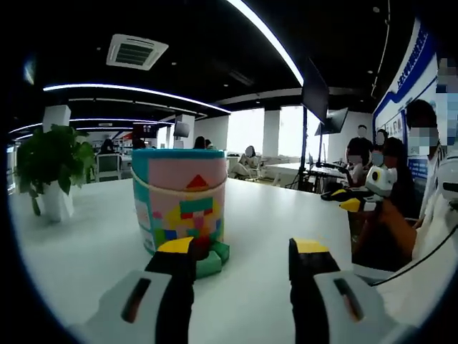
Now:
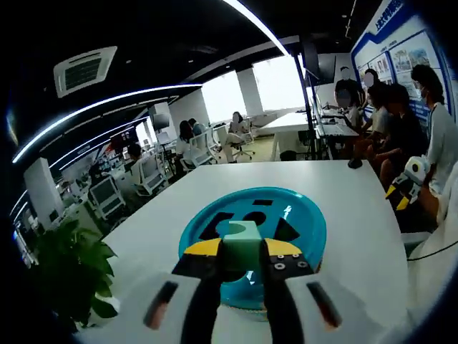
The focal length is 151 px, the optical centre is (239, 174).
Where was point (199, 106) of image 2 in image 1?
[221, 132]
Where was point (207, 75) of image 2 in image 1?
[238, 105]
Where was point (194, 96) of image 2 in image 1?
[220, 121]
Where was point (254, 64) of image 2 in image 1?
[282, 108]
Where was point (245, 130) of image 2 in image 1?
[253, 165]
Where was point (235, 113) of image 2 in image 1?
[249, 147]
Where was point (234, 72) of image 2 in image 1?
[263, 109]
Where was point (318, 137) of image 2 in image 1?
[306, 174]
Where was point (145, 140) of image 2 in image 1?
[162, 144]
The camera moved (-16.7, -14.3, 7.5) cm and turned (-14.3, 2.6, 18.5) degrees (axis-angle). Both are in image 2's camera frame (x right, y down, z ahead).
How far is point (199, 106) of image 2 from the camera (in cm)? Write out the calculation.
Same point in image 1: (221, 132)
Lens distortion: too large to triangulate
Depth: about 521.8 cm
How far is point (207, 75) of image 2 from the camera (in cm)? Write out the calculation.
Same point in image 1: (238, 105)
Lens distortion: too large to triangulate
Depth: about 441.6 cm
